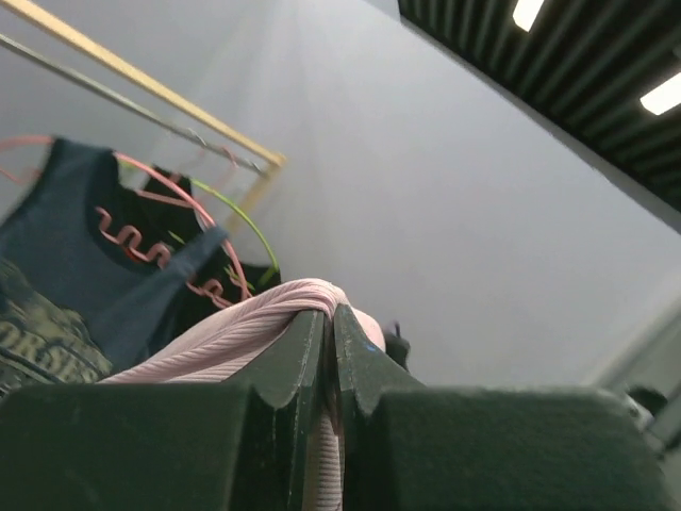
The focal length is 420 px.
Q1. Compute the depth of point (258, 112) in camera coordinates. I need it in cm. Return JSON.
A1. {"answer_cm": 83.4}

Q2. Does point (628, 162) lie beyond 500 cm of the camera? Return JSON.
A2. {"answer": false}

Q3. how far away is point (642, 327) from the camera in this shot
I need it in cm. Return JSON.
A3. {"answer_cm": 72.5}

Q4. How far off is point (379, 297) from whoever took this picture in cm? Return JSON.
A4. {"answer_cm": 80.3}

